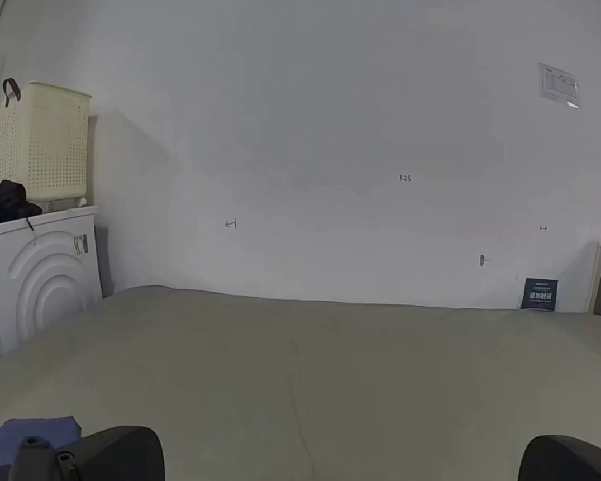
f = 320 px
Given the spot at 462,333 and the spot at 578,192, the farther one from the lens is the spot at 578,192.
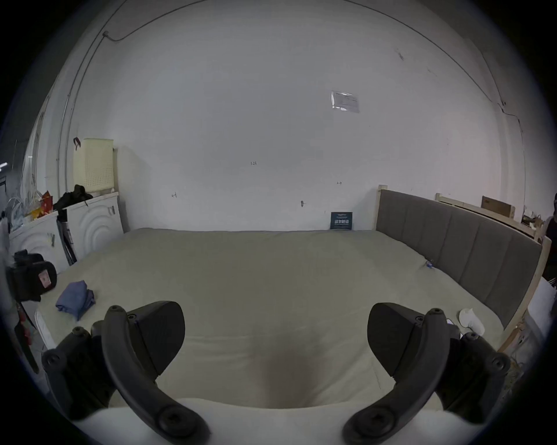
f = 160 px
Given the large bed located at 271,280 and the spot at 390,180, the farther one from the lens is the spot at 390,180.
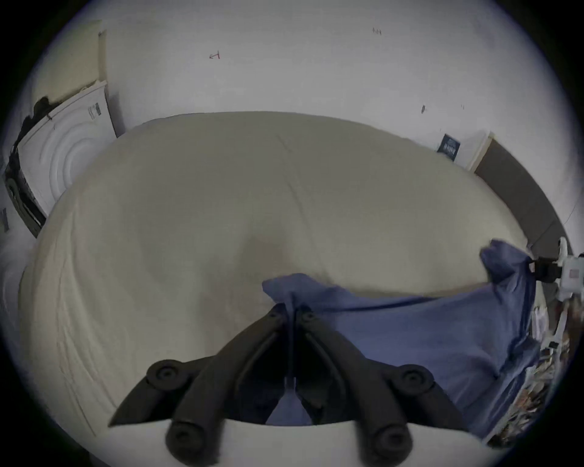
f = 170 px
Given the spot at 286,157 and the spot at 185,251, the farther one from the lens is the spot at 286,157.
